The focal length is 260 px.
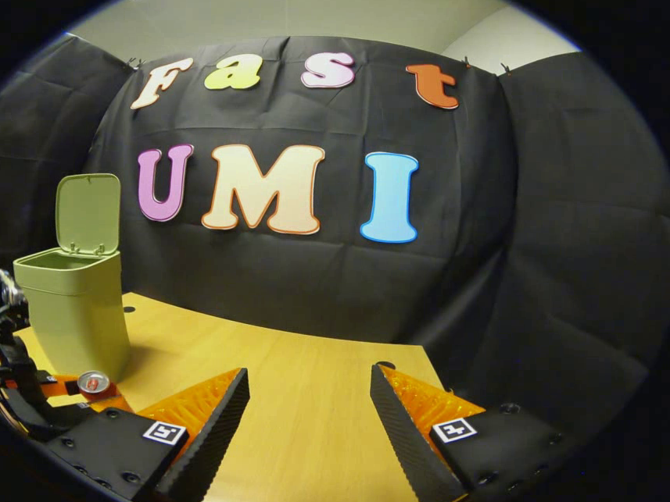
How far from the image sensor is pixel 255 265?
0.727m

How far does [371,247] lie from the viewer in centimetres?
71.2

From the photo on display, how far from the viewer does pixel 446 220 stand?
0.697 meters

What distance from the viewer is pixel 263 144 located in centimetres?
69.6

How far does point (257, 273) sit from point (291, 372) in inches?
13.83

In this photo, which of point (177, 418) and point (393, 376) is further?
point (393, 376)

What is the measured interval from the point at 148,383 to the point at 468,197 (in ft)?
3.347

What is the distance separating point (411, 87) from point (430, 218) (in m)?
0.553

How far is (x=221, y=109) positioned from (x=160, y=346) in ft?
2.889

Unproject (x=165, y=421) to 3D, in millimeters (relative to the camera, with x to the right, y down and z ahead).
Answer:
(-73, 87, 65)

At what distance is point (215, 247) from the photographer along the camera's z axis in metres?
0.723

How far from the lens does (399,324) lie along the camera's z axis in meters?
0.740

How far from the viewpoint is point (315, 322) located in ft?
2.426

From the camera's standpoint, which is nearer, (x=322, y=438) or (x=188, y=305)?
(x=322, y=438)

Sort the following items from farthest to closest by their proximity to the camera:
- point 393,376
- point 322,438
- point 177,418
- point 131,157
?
point 131,157 → point 322,438 → point 393,376 → point 177,418

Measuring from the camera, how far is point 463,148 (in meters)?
0.688

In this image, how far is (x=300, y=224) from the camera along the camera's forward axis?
0.713 m

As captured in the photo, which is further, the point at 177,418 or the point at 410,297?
the point at 410,297

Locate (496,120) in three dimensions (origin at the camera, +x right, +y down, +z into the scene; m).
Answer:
(0.637, -0.567, 0.678)

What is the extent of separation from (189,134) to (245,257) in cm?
55.1

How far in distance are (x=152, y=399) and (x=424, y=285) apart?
2.547 feet

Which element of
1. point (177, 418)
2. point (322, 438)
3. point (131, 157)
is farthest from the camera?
point (131, 157)

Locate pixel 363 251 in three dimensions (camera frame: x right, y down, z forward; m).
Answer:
(0.084, 0.000, 0.714)
